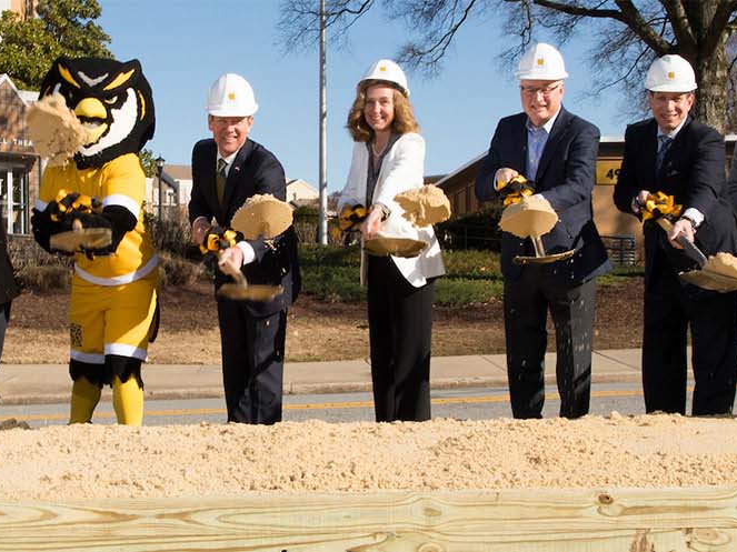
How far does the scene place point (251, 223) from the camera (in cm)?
512

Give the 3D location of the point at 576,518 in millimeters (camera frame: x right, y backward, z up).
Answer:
(519, -3629, -610)

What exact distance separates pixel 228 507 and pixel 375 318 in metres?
2.20

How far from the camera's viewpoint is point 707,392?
572 cm

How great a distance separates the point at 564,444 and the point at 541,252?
1240 millimetres

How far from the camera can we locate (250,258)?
17.3ft

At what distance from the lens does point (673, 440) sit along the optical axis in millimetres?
4538

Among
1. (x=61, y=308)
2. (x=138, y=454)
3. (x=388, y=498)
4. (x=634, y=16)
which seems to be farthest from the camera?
(x=634, y=16)

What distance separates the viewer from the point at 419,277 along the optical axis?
5.57 m

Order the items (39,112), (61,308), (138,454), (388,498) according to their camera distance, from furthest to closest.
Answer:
(61,308), (39,112), (138,454), (388,498)

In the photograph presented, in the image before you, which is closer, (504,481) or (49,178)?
(504,481)

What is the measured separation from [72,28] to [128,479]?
37.0 m

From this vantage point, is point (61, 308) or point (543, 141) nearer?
point (543, 141)

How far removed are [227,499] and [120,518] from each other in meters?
0.27

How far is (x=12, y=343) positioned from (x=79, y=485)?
1086 centimetres

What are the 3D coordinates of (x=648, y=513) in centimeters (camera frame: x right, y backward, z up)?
(70, -365, -60)

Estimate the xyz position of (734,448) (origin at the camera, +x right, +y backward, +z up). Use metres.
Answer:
(1.11, -4.43, -0.52)

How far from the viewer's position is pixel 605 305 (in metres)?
18.2

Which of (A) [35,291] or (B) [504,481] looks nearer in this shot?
(B) [504,481]

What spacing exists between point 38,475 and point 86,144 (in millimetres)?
1664

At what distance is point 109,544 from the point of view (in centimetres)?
348

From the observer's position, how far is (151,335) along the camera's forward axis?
5.36 metres

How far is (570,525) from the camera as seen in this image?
11.9ft
